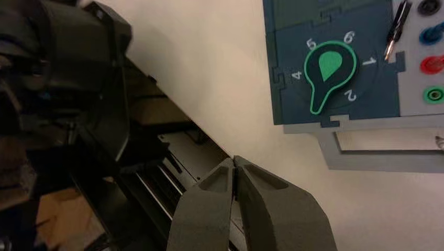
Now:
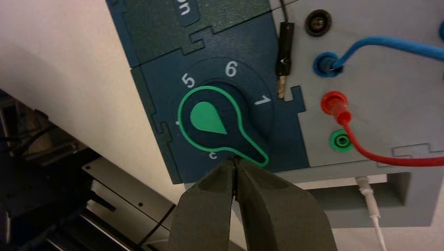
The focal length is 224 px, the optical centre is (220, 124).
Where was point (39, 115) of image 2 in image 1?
[149, 81]
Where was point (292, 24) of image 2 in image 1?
[410, 5]
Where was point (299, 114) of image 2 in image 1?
[398, 73]
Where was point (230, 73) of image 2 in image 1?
[347, 40]
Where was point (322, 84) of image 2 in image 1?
[424, 50]
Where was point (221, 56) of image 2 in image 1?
[342, 27]
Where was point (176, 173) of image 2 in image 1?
[280, 115]
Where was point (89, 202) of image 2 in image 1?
[165, 158]
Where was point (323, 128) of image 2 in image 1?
[419, 85]
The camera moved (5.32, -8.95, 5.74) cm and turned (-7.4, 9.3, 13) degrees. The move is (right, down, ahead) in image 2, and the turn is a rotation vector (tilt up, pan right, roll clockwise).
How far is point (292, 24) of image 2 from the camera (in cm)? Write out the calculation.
In image 1: (410, 5)
Lens distortion: small
Without the rotation = (410, 5) rotated by (7.4, -9.3, -13) degrees = (335, -55)
Shift in y = -55 - 24 = -79 px
Pixels from centre = -55 - 124 = -179 px
Depth = (focal length × move down - pixels from centre × move ahead) / shift = (224 × (-8.95) - (-179) × 5.74) / (-79) = (-2004.8 - (-1027.46)) / (-79) = -977.34 / (-79) = 12.4 cm
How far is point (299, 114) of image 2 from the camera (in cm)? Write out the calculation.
In image 1: (398, 73)
Lens distortion: small
Without the rotation = (398, 73) rotated by (7.4, -9.3, -13) degrees = (334, 15)
Shift in y = 15 - 114 = -99 px
Pixels from centre = 15 - 124 = -109 px
Depth = (focal length × move down - pixels from centre × move ahead) / shift = (224 × (-8.95) - (-109) × 5.74) / (-99) = (-2004.8 - (-625.66)) / (-99) = -1379.14 / (-99) = 13.9 cm
